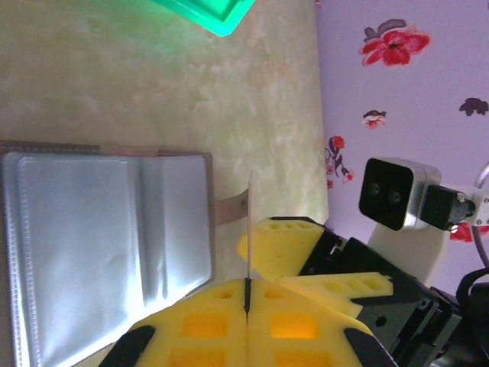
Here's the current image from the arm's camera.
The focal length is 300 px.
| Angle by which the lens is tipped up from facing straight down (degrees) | 62° |
